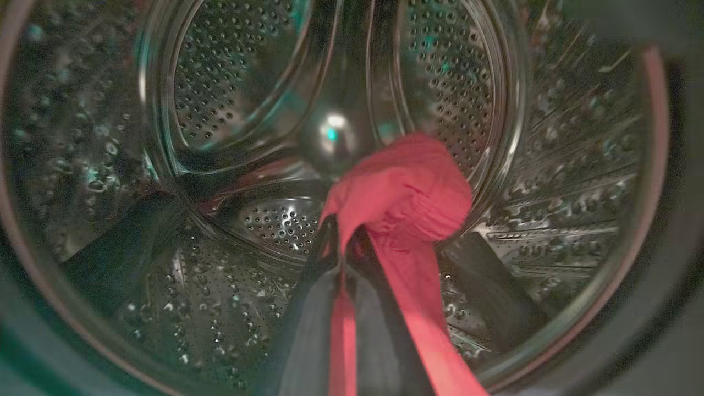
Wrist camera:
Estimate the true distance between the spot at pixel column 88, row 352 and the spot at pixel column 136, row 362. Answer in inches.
1.4 in
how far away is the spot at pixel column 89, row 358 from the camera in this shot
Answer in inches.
5.9 in
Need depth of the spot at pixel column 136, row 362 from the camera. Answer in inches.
7.0 in
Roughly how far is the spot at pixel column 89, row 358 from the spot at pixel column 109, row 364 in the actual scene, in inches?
0.5 in
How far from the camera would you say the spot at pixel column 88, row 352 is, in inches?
5.9 in
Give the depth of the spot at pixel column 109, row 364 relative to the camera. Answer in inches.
6.2 in
